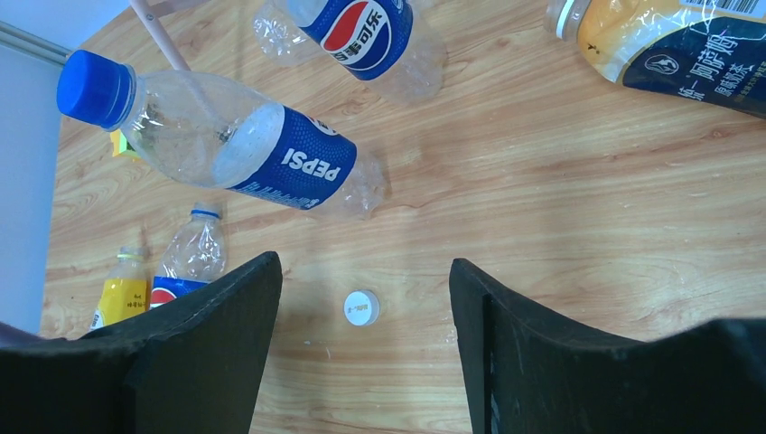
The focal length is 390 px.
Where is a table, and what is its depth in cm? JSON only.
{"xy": [588, 227], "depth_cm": 26.2}
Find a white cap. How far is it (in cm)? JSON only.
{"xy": [361, 308], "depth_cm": 33.0}
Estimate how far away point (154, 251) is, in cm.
52.6
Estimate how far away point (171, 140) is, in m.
0.195
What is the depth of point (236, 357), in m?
0.104
